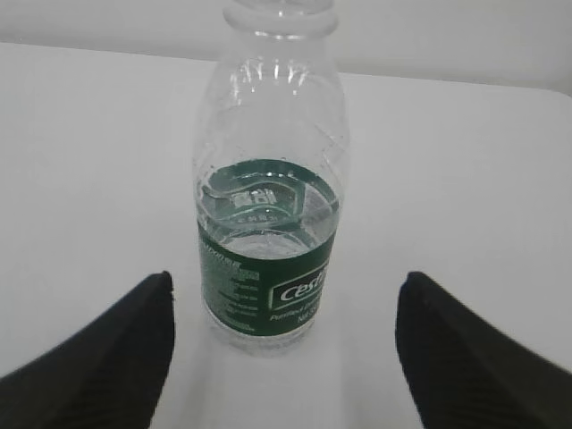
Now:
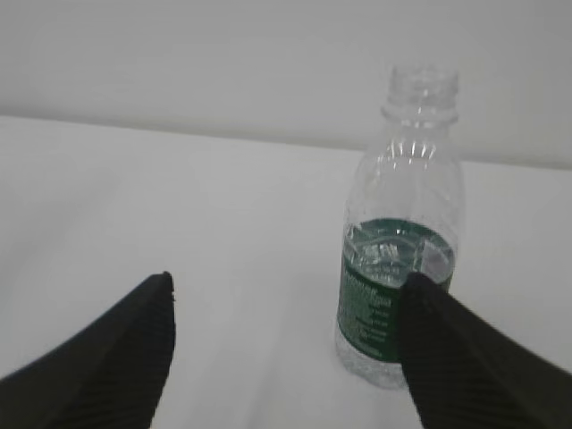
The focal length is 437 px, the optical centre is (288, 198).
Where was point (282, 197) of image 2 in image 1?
[143, 122]
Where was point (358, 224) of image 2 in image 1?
[210, 179]
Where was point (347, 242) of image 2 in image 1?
[198, 203]
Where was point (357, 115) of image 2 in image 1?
[234, 15]
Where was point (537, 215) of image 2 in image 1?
[426, 134]
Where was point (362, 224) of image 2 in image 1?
[215, 179]
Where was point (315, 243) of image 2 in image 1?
[184, 181]
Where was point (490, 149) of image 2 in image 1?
[381, 58]
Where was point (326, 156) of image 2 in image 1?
[199, 68]
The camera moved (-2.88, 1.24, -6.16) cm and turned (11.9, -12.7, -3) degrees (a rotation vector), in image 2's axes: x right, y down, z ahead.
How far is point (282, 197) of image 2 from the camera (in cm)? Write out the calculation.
Match in image 1: (143, 122)
Lens distortion: small
Corrected for the turn = (143, 122) rotated by (-11.9, 12.7, 3) degrees = (248, 211)
Disparity in x = 248 - 282 = -34 px
Pixels from centre = 248 - 288 = -40 px
Depth = (focal length * move right - pixels from centre * move ahead) / disparity = (437 * (-2.88) - (-40) * (-6.16)) / (-34) = (-1258.56 - 246.4) / (-34) = -1504.96 / (-34) = 44.3 cm
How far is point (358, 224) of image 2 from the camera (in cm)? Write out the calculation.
Match in image 1: (210, 179)
Lens distortion: small
Corrected for the turn = (210, 179) rotated by (-11.9, 12.7, 3) degrees = (306, 269)
Disparity in x = 306 - 358 = -52 px
Pixels from centre = 306 - 288 = 18 px
Depth = (focal length * move right - pixels from centre * move ahead) / disparity = (437 * (-2.88) - 18 * (-6.16)) / (-52) = (-1258.56 - (-110.88)) / (-52) = -1147.68 / (-52) = 22.1 cm
